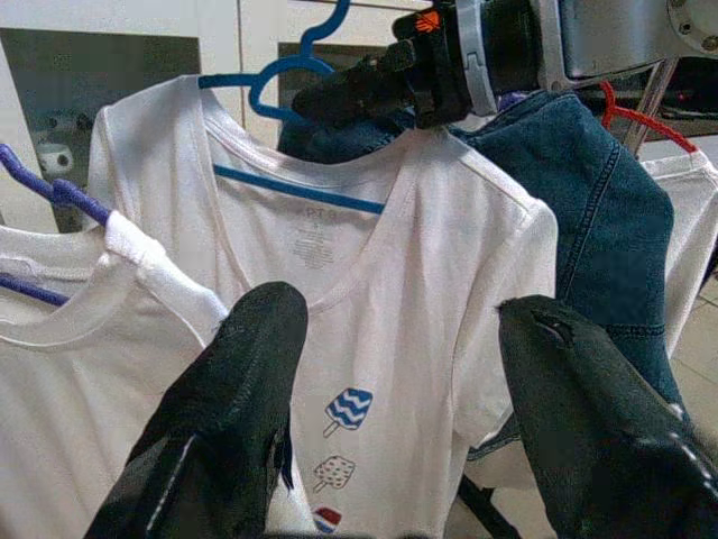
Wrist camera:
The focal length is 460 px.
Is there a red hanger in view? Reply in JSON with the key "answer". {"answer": "yes"}
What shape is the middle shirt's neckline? It is a rounded scoop that dips low at the front.
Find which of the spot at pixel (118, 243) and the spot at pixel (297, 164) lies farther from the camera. The spot at pixel (297, 164)
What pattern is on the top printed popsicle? Blue and white zigzag stripes
